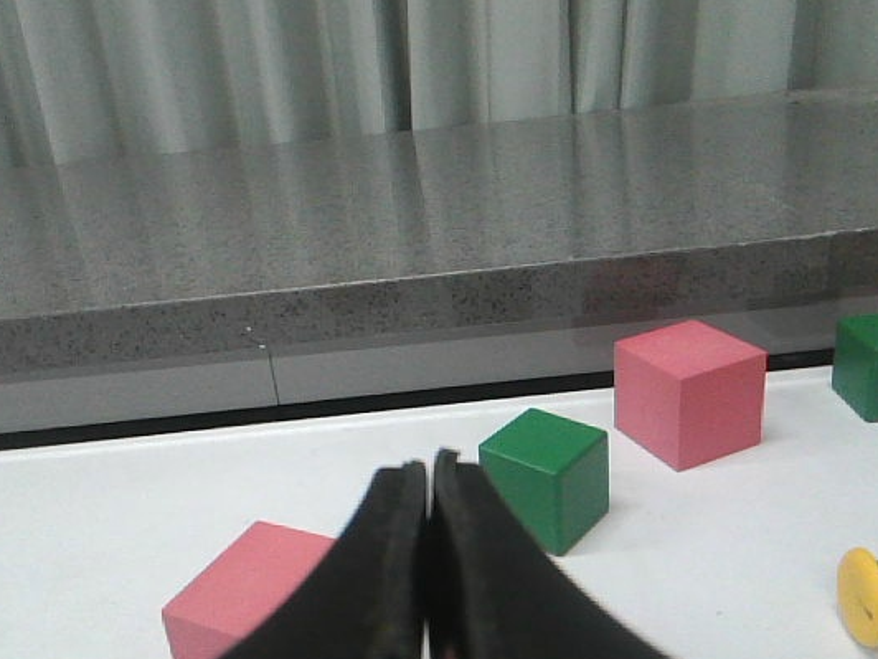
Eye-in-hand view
The left-right offset of the green cube at (x=545, y=461) with respect to the end effector is 61 mm to the right.
For the fingertips to be even with the green cube at (x=545, y=461), the arm must advance 249 mm.
